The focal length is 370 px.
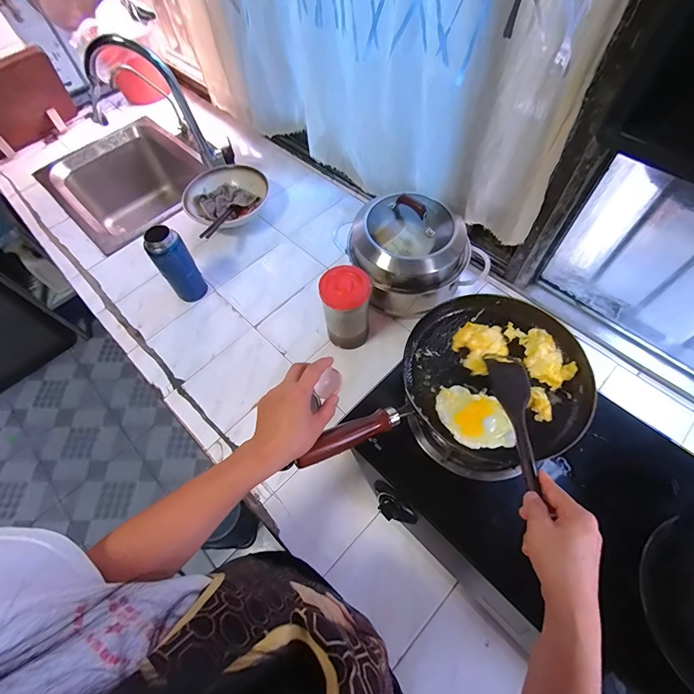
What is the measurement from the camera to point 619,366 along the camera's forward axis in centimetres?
69.6

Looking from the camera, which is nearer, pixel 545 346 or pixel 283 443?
pixel 283 443

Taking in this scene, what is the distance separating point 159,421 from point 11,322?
668 millimetres

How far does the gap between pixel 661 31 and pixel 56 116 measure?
1432mm

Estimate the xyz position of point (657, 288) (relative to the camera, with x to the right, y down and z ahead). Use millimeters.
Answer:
(572, -108, 672)

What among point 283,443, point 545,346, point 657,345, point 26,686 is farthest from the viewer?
point 657,345

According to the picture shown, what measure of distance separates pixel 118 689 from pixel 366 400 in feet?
1.517

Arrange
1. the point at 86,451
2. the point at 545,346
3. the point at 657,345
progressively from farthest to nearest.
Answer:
the point at 86,451, the point at 657,345, the point at 545,346

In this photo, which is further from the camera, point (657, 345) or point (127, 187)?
point (127, 187)

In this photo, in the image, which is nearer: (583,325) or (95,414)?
(583,325)

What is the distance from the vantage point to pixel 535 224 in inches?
25.74

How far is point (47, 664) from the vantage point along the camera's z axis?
0.661 feet

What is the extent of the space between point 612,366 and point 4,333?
6.362 ft

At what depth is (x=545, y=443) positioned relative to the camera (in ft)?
1.738

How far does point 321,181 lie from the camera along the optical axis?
0.996 metres

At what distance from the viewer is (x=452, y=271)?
0.713 meters

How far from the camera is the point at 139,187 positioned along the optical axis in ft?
4.004

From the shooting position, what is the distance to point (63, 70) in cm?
116.7

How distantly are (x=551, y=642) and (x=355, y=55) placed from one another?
878 mm

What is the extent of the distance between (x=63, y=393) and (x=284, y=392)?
1.465m

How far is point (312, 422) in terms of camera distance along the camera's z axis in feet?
1.433

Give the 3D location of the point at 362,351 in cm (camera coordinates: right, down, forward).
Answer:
(3.3, 1.0, 74.5)

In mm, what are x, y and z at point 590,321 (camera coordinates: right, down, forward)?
(487, -52, 732)
